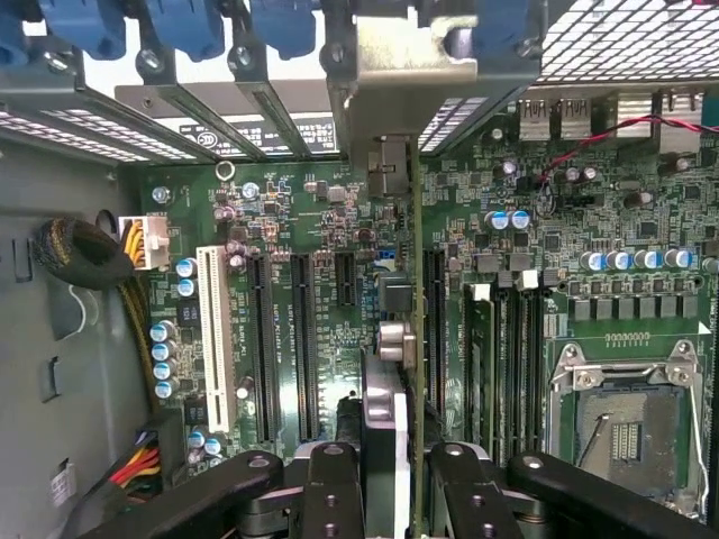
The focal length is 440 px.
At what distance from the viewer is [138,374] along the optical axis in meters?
0.21

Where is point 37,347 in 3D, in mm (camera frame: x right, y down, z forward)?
(-109, 25, 148)

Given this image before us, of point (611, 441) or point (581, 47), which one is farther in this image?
point (611, 441)

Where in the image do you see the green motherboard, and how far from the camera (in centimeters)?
[305,225], 20.7 centimeters

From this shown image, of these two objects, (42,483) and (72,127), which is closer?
(72,127)

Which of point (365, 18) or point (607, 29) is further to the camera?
point (607, 29)

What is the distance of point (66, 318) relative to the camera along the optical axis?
163mm

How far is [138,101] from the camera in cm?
11.1

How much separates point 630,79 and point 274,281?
167mm

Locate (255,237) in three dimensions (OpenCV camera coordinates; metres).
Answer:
(-0.048, -0.017, 0.207)

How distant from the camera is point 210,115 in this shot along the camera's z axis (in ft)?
0.42

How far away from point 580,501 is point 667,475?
183 millimetres

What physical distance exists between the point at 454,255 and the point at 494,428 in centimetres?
8.7

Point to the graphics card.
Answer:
[388, 337]

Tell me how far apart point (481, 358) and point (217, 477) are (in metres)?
0.15

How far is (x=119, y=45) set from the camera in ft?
0.30

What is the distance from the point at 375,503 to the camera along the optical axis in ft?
0.38

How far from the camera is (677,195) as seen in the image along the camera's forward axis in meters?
0.21

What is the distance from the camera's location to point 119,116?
120 millimetres
